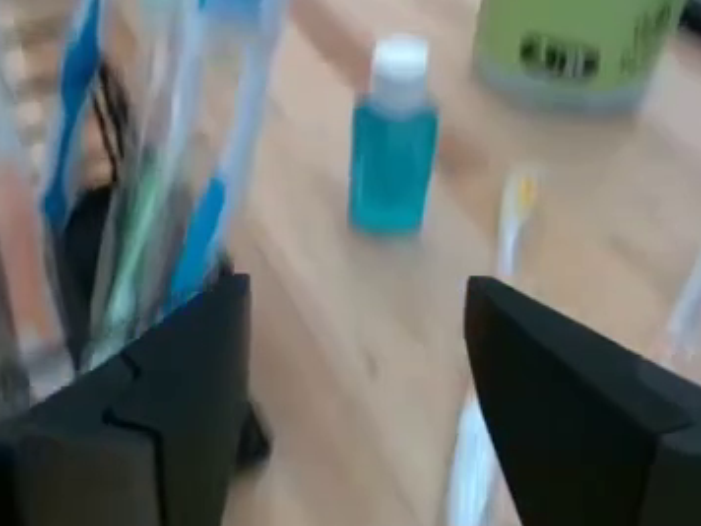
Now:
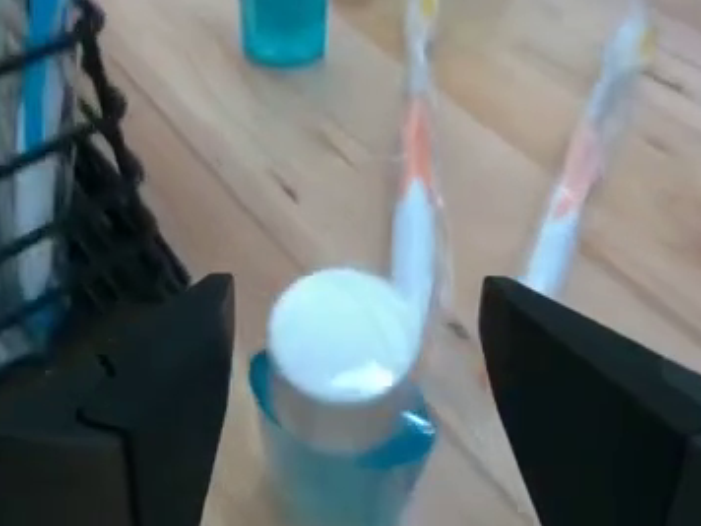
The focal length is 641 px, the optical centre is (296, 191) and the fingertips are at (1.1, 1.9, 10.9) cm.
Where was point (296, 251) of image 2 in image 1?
[371, 428]
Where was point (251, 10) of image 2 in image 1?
[359, 183]
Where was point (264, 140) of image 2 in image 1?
[356, 306]
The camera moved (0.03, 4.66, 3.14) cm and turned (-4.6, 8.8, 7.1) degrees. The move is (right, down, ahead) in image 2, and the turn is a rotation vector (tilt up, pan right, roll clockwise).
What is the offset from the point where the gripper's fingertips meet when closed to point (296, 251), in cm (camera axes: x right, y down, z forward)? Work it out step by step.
Match in image 1: (371, 428)
Lens distortion: small
With the camera's turn undone = (371, 428) rotated by (4.6, -8.8, -7.1) degrees = (296, 365)
Disparity in y = 365 − 251 = 114 px
Pixels from centre = 365 − 191 = 174 px
Depth = (focal length × move down − pixels from centre × move ahead) / disparity = (641 × 4.66 − 174 × 3.14) / 114 = (2987.06 − 546.36) / 114 = 2440.7 / 114 = 21.4 cm
Right of the camera = (x − centre x) × depth / focal length = (296 − 296) × 21.4 / 641 = 0.0 cm
Down from the camera = (y − centre y) × depth / focal length = (251 − 191) × 21.4 / 641 = 2.0 cm
From the fingertips = (right, down, depth) − fingertips = (0.0, 2.0, 21.4) − (1.1, 1.9, 10.9) = (-1.1, 0.1, 10.5) cm
Between the fingers? no
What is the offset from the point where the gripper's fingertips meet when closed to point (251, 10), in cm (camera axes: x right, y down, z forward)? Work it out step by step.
Match in image 1: (359, 183)
Lens distortion: small
With the camera's turn undone = (359, 183) rotated by (4.6, -8.8, -7.1) degrees = (256, 130)
Disparity in y = 130 − 10 = 120 px
Pixels from centre = 130 − 191 = -61 px
Depth = (focal length × move down − pixels from centre × move ahead) / disparity = (641 × 4.66 − (-61) × 3.14) / 120 = (2987.06 − (-191.54)) / 120 = 3178.6 / 120 = 26.5 cm
Right of the camera = (x − centre x) × depth / focal length = (251 − 296) × 26.5 / 641 = -1.9 cm
Down from the camera = (y − centre y) × depth / focal length = (10 − 191) × 26.5 / 641 = -7.5 cm
From the fingertips = (right, down, depth) − fingertips = (-1.9, -7.5, 26.5) − (1.1, 1.9, 10.9) = (-3.0, -9.4, 15.6) cm
Between the fingers? no
